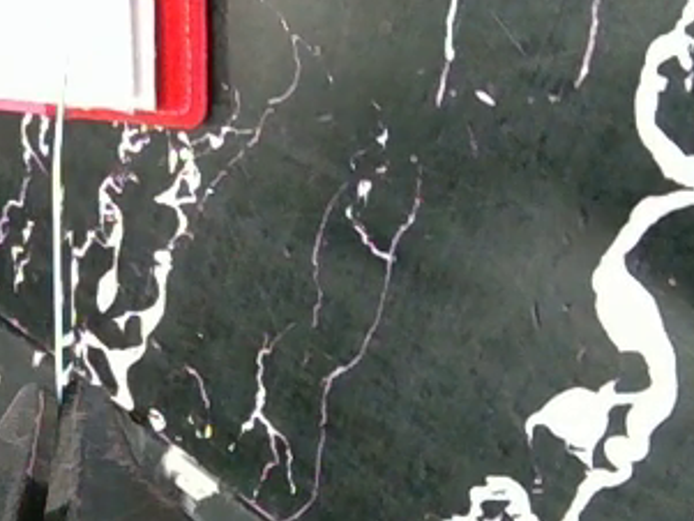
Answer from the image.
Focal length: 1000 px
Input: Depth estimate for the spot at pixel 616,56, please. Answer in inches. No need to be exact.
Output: Close to 8 in.
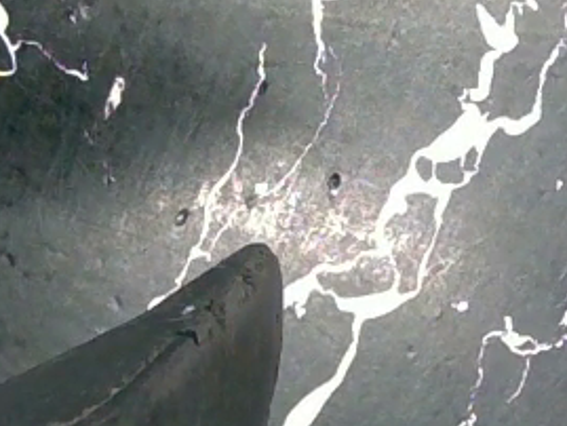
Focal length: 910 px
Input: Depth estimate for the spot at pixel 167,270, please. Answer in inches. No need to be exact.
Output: Close to 8 in.
